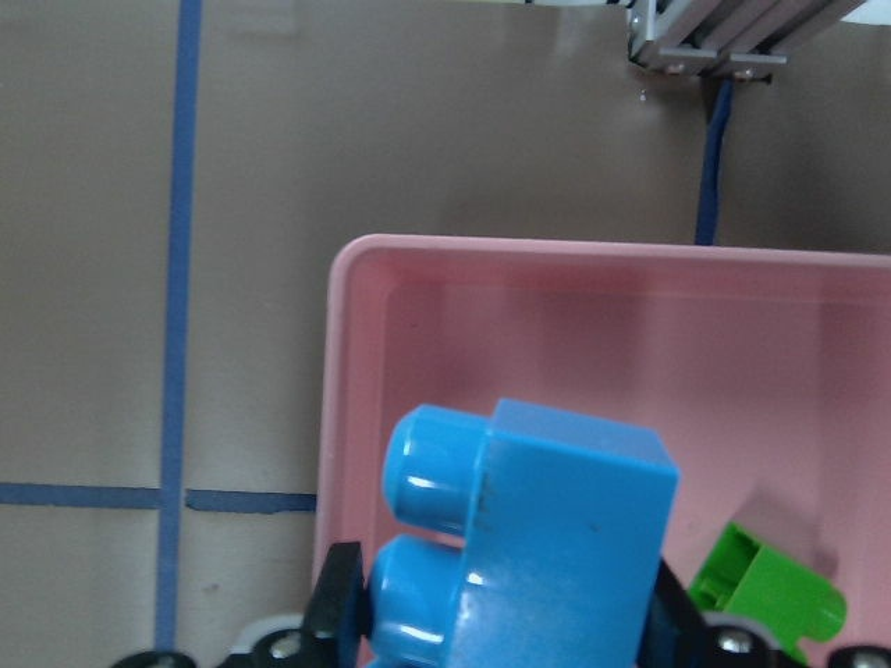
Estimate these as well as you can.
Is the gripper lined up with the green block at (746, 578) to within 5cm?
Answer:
no
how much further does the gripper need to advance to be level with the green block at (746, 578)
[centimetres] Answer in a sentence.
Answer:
Along the tool axis, the green block at (746, 578) sits beyond the tool tip by 11.2cm.
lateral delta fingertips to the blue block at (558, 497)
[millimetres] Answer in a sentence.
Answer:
The lateral move that lines the hand up with the blue block at (558, 497) is 13mm to the right.
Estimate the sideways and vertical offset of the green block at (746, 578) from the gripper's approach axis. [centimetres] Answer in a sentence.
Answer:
Aligning the claw with the green block at (746, 578) in the gripper's frame takes 11.5cm to the right and 6.0cm down.
